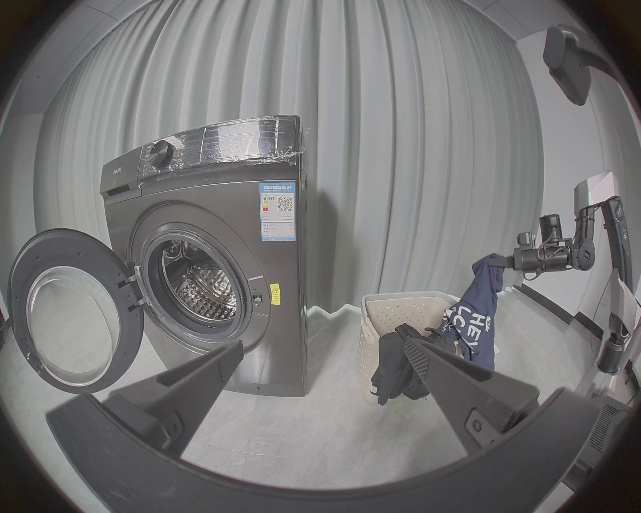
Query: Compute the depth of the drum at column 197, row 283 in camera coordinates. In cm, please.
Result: That's 65.5 centimetres.
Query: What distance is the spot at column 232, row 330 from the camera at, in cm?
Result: Looks like 41.5 centimetres.
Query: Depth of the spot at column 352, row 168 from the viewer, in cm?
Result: Looks like 80.8 centimetres.
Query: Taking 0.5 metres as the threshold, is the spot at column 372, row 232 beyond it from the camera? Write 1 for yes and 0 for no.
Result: 1
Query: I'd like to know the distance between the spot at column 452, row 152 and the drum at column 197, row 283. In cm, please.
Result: Looks like 149.3 centimetres.
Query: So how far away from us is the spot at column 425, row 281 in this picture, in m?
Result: The spot at column 425, row 281 sits about 1.009 metres away.
